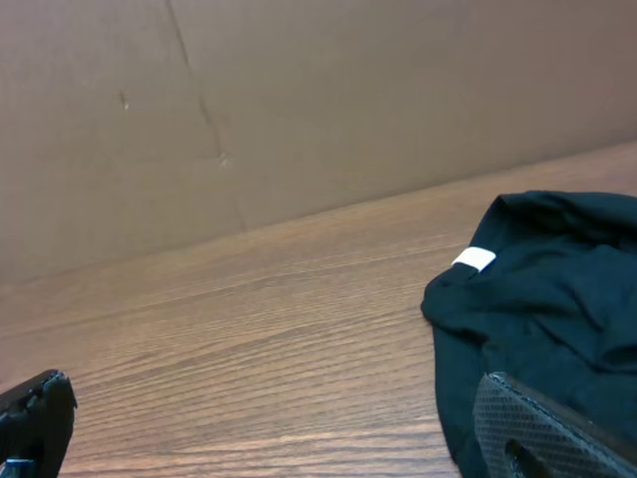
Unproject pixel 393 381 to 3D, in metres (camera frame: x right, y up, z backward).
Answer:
(0.055, -0.107, -0.329)

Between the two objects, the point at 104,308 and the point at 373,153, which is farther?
the point at 373,153

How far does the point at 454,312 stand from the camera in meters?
0.355

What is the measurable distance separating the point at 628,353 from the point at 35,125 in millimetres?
673

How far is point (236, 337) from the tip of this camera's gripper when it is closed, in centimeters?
33.6

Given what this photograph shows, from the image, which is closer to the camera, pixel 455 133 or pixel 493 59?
pixel 493 59

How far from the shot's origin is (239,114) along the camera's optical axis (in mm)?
560

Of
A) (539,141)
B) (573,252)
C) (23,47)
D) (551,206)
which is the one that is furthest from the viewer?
(539,141)

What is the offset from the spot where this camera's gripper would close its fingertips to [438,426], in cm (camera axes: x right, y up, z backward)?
(8.8, -8.8, -19.5)

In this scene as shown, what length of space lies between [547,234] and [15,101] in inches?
25.46

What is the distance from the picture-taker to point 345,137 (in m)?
0.585

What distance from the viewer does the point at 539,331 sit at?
0.323m

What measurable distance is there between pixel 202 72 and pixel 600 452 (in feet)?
1.825

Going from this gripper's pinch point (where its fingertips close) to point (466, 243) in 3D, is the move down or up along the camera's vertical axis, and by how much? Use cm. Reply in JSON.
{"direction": "up", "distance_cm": 3.0}

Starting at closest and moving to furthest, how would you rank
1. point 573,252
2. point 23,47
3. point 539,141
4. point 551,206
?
point 573,252
point 551,206
point 23,47
point 539,141

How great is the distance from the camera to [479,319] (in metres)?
0.342

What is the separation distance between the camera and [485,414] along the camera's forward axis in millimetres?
96

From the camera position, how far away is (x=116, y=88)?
53.3 cm

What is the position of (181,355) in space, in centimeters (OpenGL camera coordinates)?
(-13.6, -11.4, -41.2)

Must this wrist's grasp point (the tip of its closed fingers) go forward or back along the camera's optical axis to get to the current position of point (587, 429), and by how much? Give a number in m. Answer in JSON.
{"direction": "back", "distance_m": 0.024}

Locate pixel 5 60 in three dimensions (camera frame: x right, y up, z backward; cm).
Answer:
(-39.9, 22.9, -50.7)

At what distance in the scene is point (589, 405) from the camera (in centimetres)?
26.3

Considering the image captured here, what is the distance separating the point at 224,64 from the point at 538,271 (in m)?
0.416

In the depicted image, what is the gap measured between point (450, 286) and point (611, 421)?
151mm

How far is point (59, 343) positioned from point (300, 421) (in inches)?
13.32

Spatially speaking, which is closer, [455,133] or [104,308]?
[104,308]

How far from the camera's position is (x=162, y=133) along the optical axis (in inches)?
22.26
